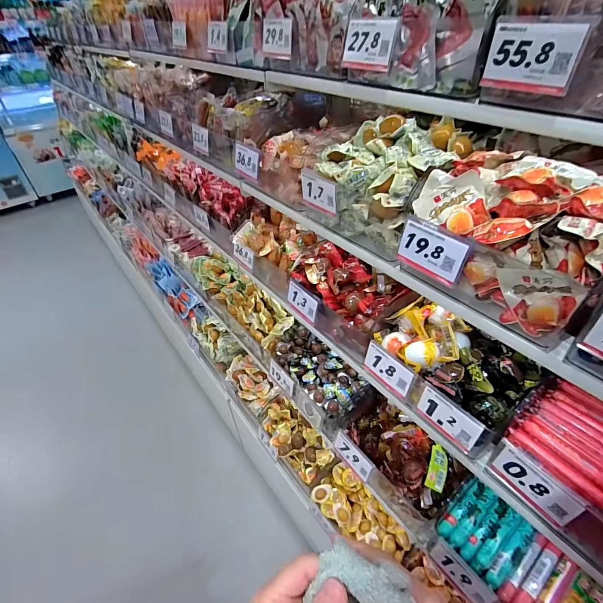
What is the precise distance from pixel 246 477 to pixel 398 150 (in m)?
1.368

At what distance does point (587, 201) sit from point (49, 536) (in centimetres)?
291.7

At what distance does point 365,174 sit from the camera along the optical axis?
54.2 centimetres

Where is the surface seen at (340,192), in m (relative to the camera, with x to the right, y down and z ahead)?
(0.066, -0.188, 0.585)

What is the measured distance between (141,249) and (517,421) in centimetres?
161.1

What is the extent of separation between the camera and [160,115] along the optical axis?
105.9cm

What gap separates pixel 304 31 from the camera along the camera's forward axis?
61.2 cm

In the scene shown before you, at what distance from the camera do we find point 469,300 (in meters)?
0.479

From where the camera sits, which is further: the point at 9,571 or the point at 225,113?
the point at 9,571

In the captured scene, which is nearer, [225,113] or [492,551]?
[492,551]

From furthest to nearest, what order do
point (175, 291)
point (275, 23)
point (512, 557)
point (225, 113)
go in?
point (175, 291) → point (225, 113) → point (275, 23) → point (512, 557)

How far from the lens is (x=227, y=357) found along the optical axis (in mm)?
1179

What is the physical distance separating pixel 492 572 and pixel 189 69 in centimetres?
147.7

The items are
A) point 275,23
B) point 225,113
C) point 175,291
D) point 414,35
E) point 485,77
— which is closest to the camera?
point 485,77

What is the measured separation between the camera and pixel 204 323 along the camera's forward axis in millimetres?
1293

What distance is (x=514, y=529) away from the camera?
56.5 centimetres

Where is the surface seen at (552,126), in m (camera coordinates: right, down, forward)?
(0.302, -0.211, 0.410)

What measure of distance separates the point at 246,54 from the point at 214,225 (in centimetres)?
43.4

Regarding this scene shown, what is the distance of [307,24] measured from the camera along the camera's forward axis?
599 mm

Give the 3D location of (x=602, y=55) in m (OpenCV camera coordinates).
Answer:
(0.297, -0.242, 0.335)

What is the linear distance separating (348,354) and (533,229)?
40.8 centimetres

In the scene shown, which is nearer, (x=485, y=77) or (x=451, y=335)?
(x=485, y=77)

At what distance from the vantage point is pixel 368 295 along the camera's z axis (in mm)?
666
